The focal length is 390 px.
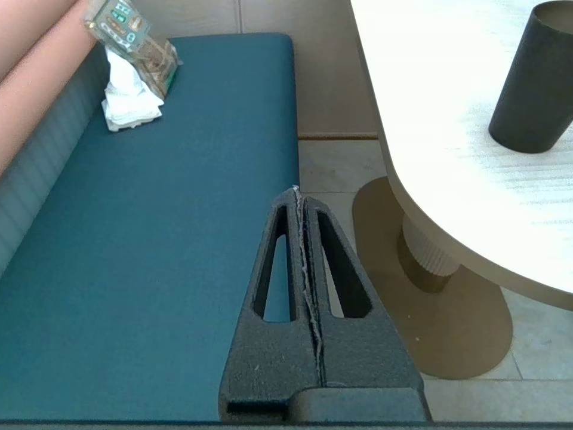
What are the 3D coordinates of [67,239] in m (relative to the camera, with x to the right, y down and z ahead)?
(-0.428, 0.047, 0.723)

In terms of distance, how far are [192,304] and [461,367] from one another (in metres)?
0.77

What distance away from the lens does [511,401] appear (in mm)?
989

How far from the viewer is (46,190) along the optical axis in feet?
2.71

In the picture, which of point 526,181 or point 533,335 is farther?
point 533,335

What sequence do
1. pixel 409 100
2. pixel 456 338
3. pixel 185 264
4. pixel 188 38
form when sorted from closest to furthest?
pixel 409 100 → pixel 185 264 → pixel 456 338 → pixel 188 38

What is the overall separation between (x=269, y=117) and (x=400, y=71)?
1.672ft

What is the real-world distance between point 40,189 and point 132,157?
208 mm

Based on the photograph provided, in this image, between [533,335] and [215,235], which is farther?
[533,335]

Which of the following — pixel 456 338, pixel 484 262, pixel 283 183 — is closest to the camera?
pixel 484 262

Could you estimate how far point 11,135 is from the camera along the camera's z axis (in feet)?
2.12

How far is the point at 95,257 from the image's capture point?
2.274 ft

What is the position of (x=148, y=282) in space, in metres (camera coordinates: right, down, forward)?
(-0.239, 0.117, 0.653)

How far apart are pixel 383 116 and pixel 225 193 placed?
42.7 cm

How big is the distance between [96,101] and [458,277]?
1.17 meters

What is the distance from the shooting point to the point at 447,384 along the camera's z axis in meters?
1.01

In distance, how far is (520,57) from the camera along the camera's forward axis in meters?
0.36

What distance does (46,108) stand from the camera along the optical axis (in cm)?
73.8

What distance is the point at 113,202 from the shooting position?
0.79 m

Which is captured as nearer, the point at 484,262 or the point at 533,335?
the point at 484,262

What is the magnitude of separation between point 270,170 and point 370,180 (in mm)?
806

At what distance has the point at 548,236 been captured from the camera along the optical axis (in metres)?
0.34

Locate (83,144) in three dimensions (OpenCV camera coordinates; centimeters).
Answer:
(-50.5, -17.6, 92.8)
